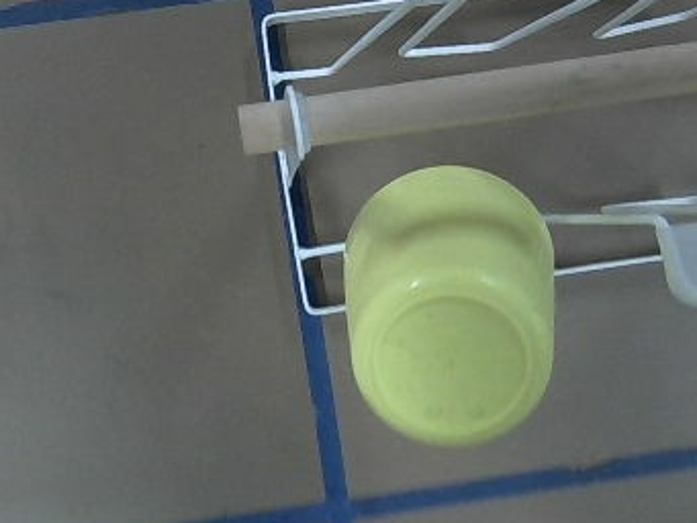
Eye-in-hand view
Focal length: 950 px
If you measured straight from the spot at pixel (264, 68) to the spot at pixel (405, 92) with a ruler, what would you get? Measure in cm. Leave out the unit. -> 18.3
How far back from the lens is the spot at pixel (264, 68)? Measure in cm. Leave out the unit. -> 42.0
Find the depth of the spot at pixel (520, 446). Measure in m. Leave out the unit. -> 0.432
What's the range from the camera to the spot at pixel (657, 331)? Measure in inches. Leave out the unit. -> 17.1
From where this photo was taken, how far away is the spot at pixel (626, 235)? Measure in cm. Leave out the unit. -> 43.1
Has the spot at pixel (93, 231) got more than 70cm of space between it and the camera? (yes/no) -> No
